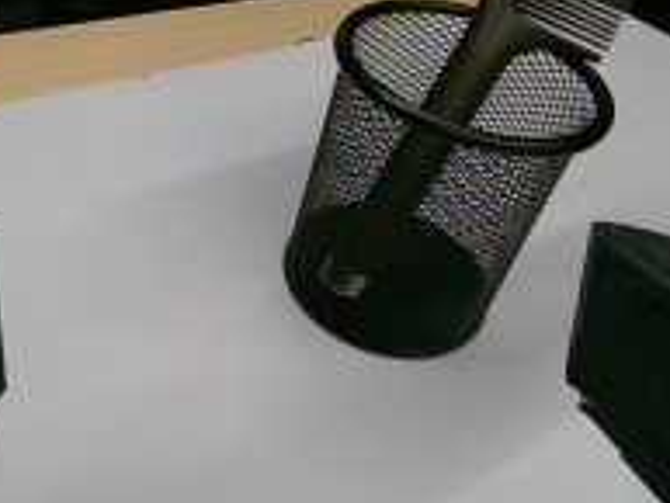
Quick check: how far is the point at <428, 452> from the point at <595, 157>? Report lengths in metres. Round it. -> About 0.23 metres.
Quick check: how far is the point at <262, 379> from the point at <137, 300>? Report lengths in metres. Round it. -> About 0.06 metres.
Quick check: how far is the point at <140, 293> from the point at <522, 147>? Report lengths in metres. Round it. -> About 0.14 metres.
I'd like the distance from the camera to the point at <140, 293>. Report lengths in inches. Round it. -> Approximately 11 inches.
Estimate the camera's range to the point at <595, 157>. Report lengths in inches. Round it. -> I'd say 17 inches.
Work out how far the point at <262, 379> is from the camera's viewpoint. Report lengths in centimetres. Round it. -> Estimated at 26 centimetres.
